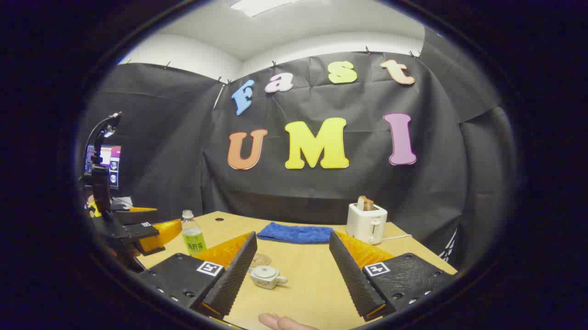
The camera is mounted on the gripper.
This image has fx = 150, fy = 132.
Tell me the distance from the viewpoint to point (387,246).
40.5 cm
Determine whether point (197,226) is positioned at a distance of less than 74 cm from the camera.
yes
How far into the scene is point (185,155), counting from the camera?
95.7 cm
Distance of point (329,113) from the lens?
78.0 cm
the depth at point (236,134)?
101.4 cm
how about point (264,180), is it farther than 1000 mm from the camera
no
